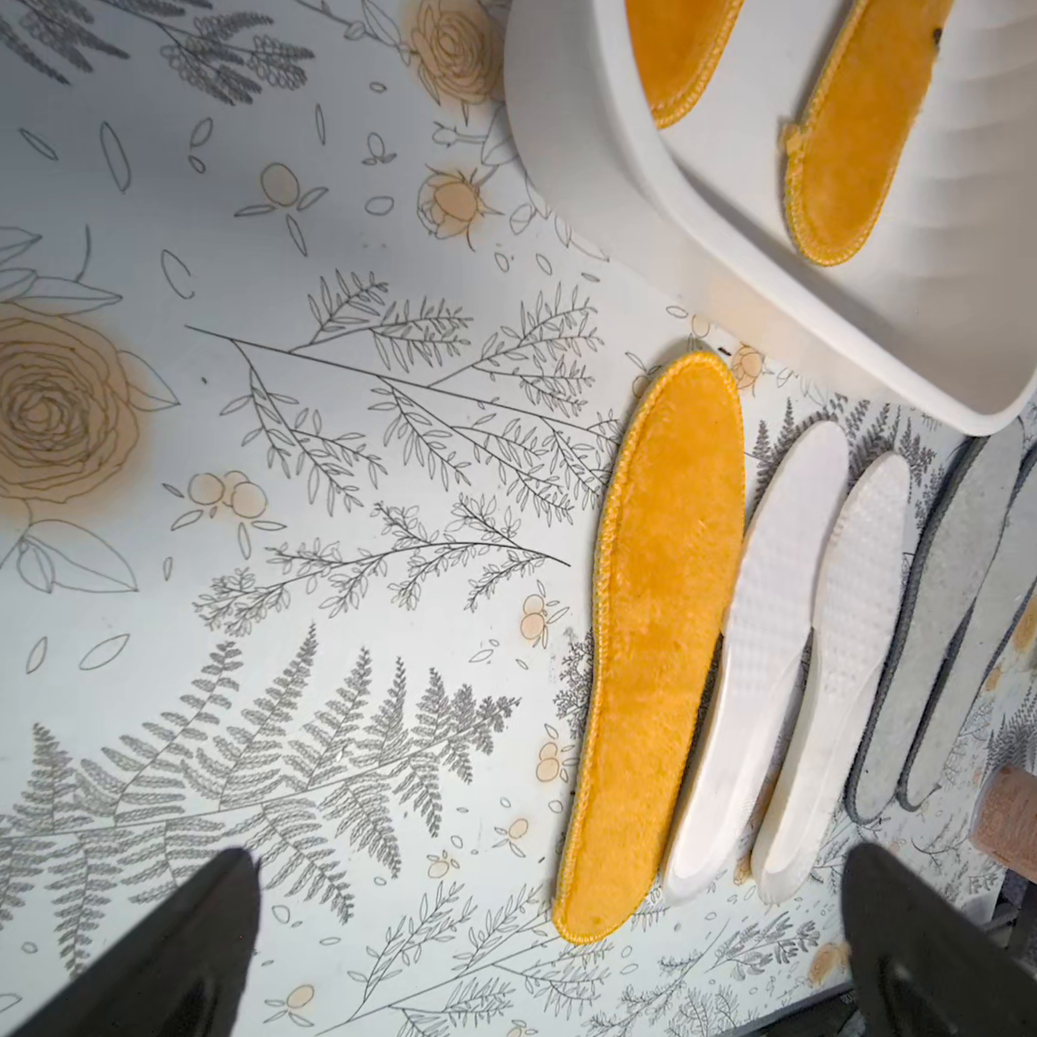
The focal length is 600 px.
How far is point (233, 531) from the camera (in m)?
0.164
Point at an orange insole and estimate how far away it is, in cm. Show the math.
Position in the image: (667, 559)
Endpoints: (609, 933), (698, 352)
Apparent span = sqrt((698 - 609)**2 + (933 - 352)**2) = 588 px
Actual span ~ 24.0 cm
Depth = focal length * actual span / apparent span = 600 * 24.0 / 588 = 24.5 cm
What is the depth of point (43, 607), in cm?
14.6
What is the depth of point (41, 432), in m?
0.139
